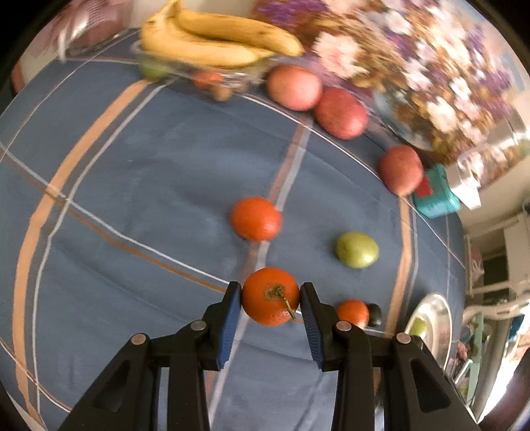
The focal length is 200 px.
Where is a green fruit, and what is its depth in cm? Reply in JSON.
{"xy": [356, 249], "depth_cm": 18.7}
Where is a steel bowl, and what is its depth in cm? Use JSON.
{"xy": [433, 310], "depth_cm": 25.4}
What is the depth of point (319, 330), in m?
0.07
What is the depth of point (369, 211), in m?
0.24
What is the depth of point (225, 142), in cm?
19.4
